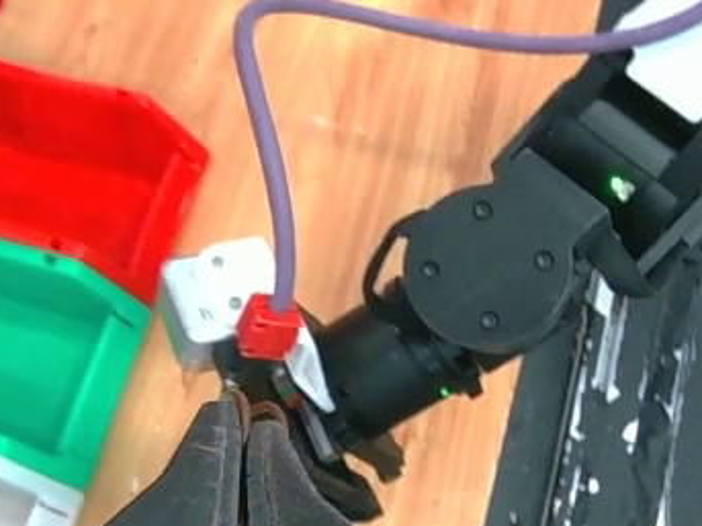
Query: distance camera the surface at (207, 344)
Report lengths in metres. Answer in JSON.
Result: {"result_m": 0.313}
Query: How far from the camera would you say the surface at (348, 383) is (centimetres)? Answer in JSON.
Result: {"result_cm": 37.7}
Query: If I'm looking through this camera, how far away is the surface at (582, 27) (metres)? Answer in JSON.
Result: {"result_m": 0.711}
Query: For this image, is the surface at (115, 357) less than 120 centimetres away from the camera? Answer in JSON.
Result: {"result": true}
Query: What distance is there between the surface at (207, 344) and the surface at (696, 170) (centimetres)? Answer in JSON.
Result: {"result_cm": 19.6}
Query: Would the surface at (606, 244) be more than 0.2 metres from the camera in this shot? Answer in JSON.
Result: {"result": true}
